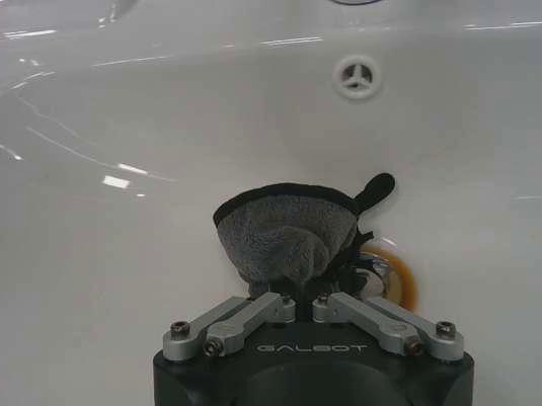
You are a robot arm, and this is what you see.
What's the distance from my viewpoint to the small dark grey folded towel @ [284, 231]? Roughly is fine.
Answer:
The camera is 21 cm from the small dark grey folded towel @ [284, 231].
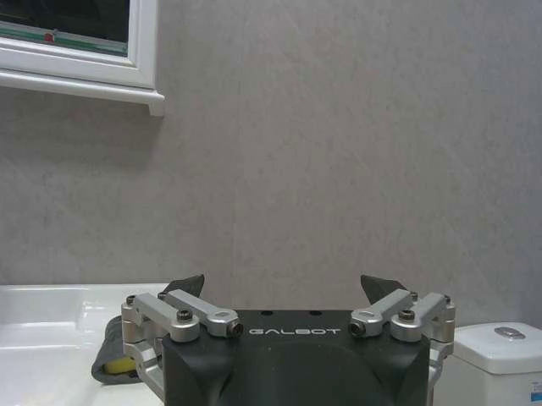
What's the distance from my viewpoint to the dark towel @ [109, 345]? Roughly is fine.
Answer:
The camera is 47 cm from the dark towel @ [109, 345].
